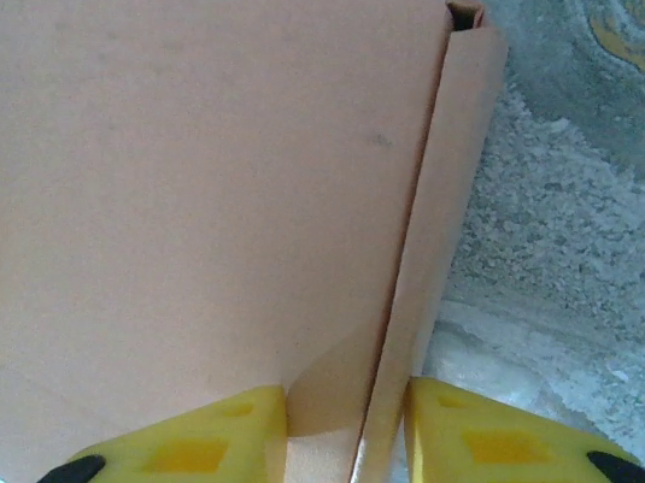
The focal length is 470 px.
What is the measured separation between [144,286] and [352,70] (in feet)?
0.207

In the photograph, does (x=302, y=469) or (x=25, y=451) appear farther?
(x=25, y=451)

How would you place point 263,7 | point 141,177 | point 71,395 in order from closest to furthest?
point 263,7, point 141,177, point 71,395

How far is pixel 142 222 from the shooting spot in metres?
0.095

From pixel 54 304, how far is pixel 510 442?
0.104 meters

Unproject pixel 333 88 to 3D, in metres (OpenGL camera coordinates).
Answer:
(0.002, 0.023, -0.071)

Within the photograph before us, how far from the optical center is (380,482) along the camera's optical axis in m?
0.094

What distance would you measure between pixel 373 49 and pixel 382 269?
0.109 feet

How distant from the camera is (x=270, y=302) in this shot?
0.286 ft

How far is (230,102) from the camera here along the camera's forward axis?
0.259 ft

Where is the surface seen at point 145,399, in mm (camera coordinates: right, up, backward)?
(-41, -36, -111)

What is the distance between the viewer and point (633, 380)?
104mm

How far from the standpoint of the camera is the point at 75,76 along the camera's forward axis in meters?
0.092

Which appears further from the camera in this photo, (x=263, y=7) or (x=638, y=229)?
(x=638, y=229)

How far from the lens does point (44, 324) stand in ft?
0.392

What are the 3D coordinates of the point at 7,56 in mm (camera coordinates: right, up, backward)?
(-65, 39, -98)

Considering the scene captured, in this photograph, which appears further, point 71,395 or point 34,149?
point 71,395

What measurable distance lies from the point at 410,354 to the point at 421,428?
0.012m

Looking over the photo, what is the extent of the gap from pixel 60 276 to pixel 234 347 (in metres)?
0.048

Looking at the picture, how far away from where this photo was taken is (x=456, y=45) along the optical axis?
0.062 meters

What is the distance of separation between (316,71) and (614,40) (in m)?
0.062

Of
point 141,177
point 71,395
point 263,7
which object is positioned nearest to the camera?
point 263,7

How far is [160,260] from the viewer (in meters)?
0.096
